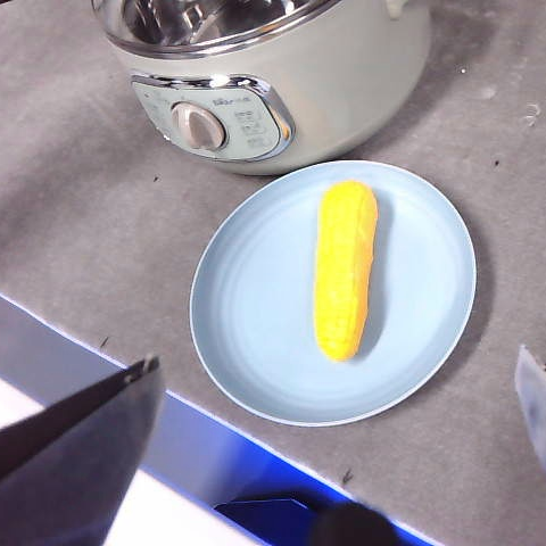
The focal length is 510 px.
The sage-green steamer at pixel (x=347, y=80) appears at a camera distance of 35 cm.
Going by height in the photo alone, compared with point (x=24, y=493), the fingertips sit higher.
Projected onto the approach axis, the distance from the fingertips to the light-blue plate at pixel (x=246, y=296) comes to 24 cm.
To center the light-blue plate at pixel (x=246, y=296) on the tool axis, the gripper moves 7 cm left and 8 cm down.
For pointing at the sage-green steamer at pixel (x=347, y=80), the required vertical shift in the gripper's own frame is up.
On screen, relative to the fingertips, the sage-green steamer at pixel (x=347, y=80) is higher.
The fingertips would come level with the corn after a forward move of 20 cm.
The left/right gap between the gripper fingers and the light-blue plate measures 7 cm left.
